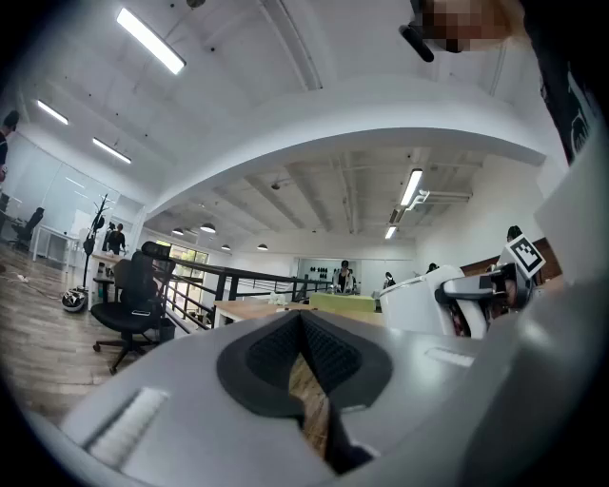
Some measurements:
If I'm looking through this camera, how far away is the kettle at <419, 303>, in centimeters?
About 19.5 cm.
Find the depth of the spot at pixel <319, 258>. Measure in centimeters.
Around 715.9 cm.
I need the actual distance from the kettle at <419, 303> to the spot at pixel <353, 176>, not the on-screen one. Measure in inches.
It comes to 144.4 in.
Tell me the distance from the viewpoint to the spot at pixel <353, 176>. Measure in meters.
3.257 m or so.
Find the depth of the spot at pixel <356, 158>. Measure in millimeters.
I'd say 2889 mm.
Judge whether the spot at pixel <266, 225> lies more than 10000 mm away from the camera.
nope
